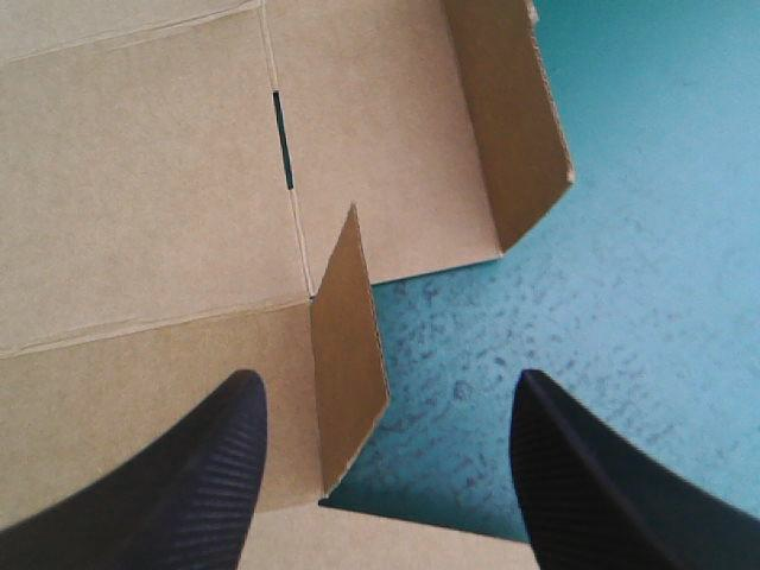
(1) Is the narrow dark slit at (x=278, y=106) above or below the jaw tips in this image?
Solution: Above
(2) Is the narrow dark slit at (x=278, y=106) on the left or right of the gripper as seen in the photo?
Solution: left
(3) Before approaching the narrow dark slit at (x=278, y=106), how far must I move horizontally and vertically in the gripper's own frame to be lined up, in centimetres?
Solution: left 5.9, then up 3.6
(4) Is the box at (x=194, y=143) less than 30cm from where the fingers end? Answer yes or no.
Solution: Yes
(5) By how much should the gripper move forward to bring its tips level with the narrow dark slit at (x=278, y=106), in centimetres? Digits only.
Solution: 23.8
